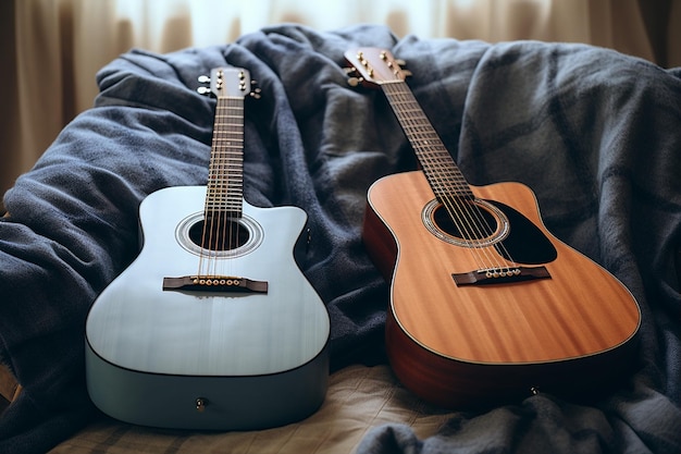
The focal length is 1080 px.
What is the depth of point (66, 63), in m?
2.43
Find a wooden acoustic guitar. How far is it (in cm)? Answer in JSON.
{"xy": [210, 303], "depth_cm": 150.0}
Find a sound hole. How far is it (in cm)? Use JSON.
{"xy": [467, 223], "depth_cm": 167.9}
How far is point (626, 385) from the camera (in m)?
1.51
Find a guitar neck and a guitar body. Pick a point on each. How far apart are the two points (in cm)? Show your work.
Guitar neck: pixel (226, 159), depth ≈ 179.1 cm
Guitar body: pixel (492, 313), depth ≈ 150.7 cm
Difference in the image plane ≈ 46.3 cm
Depth difference = 179.1 − 150.7 = 28.4 cm
Straight-line distance = √(difference in the image plane² + depth difference²) = √(46.3² + 28.4²) = 54.3 cm
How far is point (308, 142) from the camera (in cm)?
194.9
